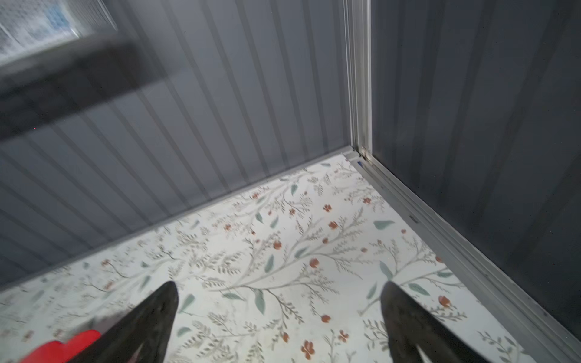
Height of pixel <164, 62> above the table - 29 centimeters
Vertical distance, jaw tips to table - 21 centimeters
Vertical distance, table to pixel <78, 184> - 15 centimeters
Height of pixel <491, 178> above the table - 8 centimeters
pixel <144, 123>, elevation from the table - 21 centimeters
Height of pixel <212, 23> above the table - 31 centimeters
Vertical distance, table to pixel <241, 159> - 6 centimeters
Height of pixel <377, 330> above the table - 0 centimeters
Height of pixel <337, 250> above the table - 0 centimeters
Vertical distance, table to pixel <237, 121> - 15 centimeters
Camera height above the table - 31 centimeters
